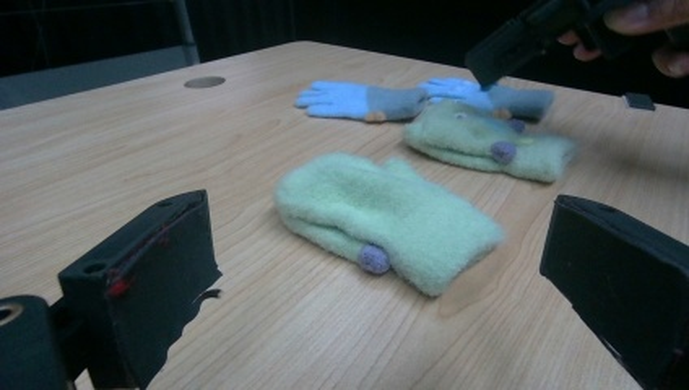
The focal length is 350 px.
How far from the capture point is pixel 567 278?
8.6cm

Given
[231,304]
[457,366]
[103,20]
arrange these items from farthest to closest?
[103,20], [231,304], [457,366]

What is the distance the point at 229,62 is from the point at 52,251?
1.312 feet

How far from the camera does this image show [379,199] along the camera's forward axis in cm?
18.8

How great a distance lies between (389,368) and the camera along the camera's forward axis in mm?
134

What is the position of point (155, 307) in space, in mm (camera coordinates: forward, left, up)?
(70, 38, -22)

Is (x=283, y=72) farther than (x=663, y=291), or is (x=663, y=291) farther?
(x=283, y=72)

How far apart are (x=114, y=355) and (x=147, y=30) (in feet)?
4.602

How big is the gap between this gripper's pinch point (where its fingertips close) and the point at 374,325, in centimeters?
6.0

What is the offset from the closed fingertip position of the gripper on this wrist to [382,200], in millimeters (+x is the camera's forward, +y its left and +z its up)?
(73, -11, 5)

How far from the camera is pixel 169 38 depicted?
122.2 centimetres

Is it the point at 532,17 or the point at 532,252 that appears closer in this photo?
the point at 532,252

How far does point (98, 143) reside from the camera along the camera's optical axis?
0.301 meters

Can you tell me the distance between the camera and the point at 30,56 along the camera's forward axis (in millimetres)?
1050

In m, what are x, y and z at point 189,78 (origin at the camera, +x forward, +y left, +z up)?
(0.455, 0.201, 0.151)

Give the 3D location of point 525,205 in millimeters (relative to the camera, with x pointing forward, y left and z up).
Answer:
(218, -112, -6)

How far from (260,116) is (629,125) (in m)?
0.340

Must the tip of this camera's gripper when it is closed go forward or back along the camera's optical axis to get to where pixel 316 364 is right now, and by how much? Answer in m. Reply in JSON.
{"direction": "forward", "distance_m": 0.022}

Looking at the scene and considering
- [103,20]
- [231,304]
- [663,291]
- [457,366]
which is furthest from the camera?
[103,20]

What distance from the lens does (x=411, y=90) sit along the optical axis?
351mm

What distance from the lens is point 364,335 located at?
0.146 metres

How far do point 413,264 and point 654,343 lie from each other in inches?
3.89

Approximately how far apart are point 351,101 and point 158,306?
0.301 metres

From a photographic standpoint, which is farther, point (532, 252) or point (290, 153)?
point (290, 153)

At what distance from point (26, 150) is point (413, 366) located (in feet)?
1.135

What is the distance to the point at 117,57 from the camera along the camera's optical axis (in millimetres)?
1197

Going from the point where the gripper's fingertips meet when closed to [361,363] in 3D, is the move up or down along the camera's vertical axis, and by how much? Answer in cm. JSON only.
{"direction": "down", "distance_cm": 5.7}
